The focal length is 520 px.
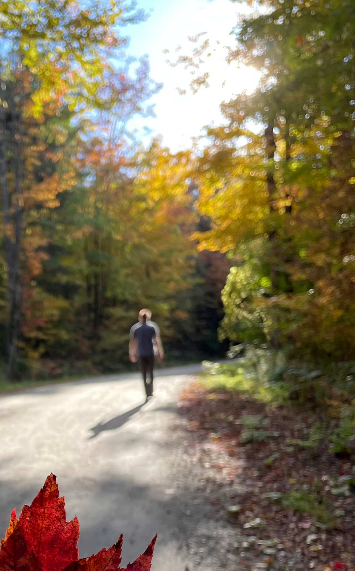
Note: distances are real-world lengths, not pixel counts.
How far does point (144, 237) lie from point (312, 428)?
20.8m

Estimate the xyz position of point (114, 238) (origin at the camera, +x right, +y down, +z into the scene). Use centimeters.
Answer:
(-321, -238, 2651)

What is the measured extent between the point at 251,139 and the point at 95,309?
1748cm

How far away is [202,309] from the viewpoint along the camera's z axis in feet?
107

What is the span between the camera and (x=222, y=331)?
613 inches

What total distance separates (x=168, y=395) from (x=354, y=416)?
5.69 meters

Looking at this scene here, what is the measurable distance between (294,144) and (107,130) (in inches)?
607

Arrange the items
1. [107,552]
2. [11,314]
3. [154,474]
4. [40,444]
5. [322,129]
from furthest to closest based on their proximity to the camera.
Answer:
[11,314], [322,129], [40,444], [154,474], [107,552]

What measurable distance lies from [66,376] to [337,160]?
16.3 m

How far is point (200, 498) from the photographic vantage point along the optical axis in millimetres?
5284

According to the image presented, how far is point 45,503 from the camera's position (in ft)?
1.79

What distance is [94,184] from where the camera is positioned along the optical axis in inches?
1020

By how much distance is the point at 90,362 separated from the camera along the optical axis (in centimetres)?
2553

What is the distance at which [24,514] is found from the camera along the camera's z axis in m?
0.53

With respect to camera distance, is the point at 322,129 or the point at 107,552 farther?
the point at 322,129

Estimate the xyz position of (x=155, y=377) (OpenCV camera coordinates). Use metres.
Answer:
(-0.69, 2.83, 16.01)

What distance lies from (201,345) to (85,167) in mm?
13242

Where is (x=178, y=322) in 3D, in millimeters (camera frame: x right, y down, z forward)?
(38, 2245, 31424)

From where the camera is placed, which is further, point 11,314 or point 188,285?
point 188,285

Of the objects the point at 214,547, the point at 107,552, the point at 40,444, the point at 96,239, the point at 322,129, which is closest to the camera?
the point at 107,552

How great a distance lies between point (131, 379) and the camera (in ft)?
51.7

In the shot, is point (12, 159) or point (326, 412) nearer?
point (326, 412)

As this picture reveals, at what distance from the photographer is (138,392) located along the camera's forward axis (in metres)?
12.2
